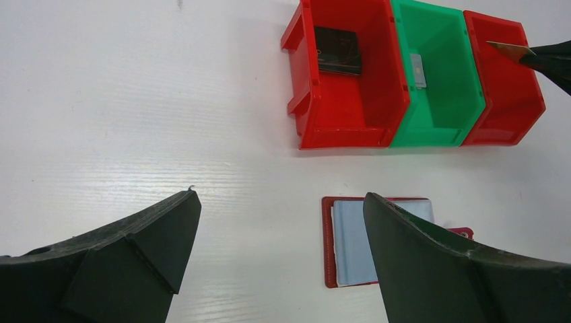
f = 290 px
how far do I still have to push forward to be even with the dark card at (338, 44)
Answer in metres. Estimated 0.29 m.
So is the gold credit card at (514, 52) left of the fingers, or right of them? It's right for the gold credit card at (514, 52).
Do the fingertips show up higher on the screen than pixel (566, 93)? No.
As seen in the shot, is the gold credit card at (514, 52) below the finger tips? No.
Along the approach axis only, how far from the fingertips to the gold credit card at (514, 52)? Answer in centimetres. Something like 26 cm.
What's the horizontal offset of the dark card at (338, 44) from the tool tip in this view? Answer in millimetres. About 66 mm to the right.
